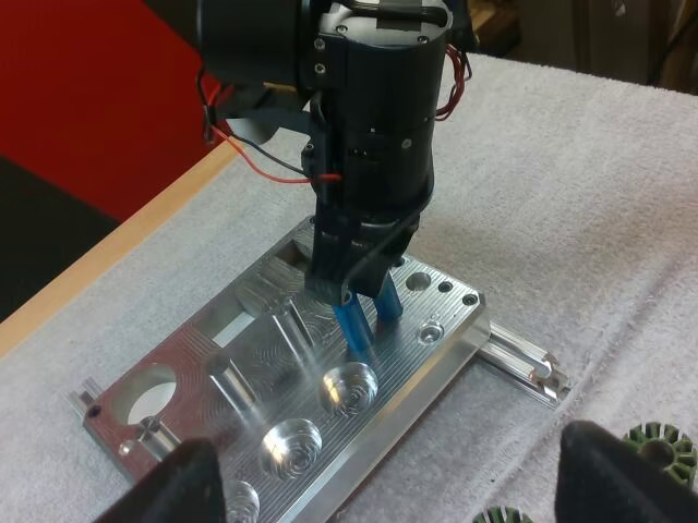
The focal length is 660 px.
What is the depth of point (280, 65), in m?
0.30
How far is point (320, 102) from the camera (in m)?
0.32
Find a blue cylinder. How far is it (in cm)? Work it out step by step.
Pixel: (350, 315)
Endpoints: (342, 328), (366, 318)
Apparent size = √((366 − 342)² + (328 − 318)²) = 26 px
Actual size ≈ 1.7 cm
Depth = focal length × actual size ÷ apparent size = 660 × 1.7 ÷ 26 = 43.2 cm
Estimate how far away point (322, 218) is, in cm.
35.2
